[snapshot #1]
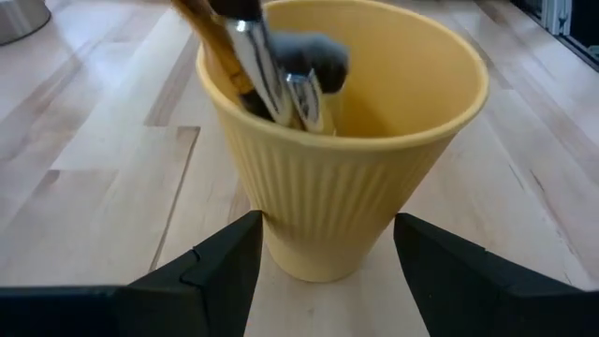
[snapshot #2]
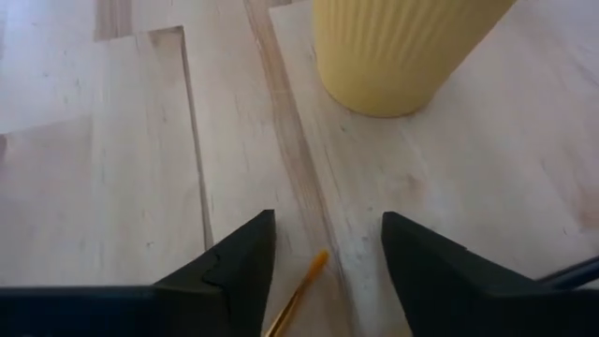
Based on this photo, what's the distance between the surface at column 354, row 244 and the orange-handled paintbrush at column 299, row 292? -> 2.3 centimetres
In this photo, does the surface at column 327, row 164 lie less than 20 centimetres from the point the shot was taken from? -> Yes
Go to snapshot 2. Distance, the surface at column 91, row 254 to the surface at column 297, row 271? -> 6.4 centimetres
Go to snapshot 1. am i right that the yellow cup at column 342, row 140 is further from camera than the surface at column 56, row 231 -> No
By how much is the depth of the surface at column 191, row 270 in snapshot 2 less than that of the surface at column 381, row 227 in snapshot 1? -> 4.3 centimetres
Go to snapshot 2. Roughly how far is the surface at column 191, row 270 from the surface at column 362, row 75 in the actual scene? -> 7.3 centimetres
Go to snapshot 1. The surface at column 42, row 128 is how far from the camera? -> 21.6 centimetres
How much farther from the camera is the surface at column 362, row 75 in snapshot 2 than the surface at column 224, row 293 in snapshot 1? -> 2.5 centimetres
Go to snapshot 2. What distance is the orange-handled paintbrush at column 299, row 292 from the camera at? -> 9.2 centimetres
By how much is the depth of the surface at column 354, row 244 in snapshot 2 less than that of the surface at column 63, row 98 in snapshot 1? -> 14.3 centimetres
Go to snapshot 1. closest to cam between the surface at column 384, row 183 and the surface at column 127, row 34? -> The surface at column 384, row 183
